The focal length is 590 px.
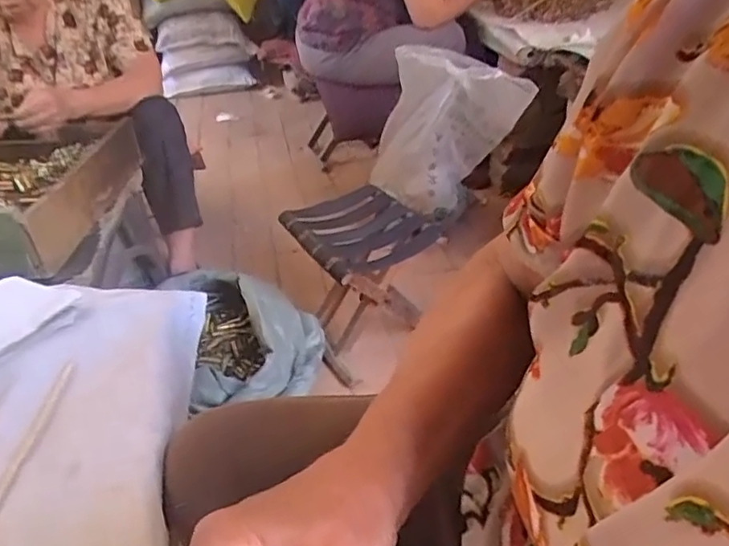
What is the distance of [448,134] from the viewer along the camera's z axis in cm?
144.7

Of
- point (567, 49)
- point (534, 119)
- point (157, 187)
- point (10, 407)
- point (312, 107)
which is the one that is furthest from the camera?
point (312, 107)

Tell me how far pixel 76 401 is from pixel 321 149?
1.798 meters

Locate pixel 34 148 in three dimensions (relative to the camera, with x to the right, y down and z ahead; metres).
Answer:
(-0.679, -0.256, 1.215)

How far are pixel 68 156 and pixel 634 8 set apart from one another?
45.56 inches

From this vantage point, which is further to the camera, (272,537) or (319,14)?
(319,14)

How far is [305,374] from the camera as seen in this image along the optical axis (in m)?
1.228

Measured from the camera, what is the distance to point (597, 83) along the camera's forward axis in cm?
27.4

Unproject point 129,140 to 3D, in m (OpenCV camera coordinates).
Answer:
(-0.459, -0.260, 1.153)

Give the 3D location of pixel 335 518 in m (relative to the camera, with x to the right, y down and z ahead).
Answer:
(-0.012, 0.099, 0.238)

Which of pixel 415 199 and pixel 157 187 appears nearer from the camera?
pixel 157 187

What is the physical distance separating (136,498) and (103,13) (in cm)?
121.3

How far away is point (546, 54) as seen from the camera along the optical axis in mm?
1585

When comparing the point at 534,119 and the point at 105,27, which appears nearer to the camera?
the point at 105,27

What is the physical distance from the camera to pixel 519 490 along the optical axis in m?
0.260

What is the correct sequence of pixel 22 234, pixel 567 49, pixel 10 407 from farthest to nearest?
pixel 567 49, pixel 22 234, pixel 10 407

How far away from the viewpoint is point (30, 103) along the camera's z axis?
1133 mm

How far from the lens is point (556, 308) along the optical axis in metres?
0.259

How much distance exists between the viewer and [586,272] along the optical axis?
0.249 metres

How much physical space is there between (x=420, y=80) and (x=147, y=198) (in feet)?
2.389

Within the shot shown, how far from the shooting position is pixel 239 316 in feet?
4.191

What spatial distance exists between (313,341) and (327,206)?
0.303 metres

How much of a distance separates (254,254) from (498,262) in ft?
4.649
